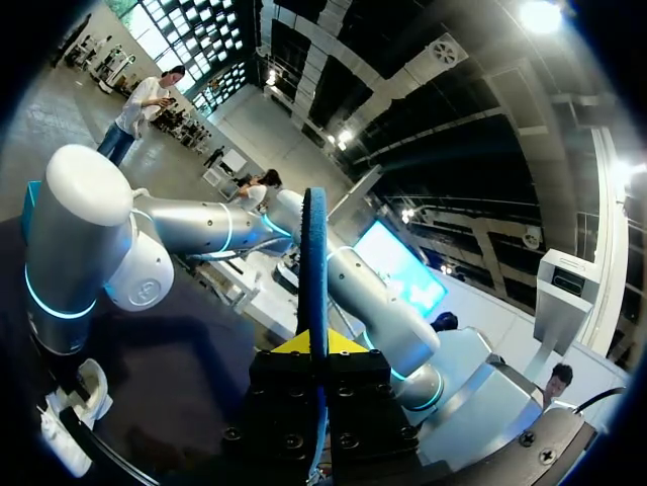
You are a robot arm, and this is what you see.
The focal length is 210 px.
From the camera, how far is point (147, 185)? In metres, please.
2.62
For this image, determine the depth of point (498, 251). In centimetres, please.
510
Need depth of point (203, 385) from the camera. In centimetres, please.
46
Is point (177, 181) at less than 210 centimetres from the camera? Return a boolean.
false
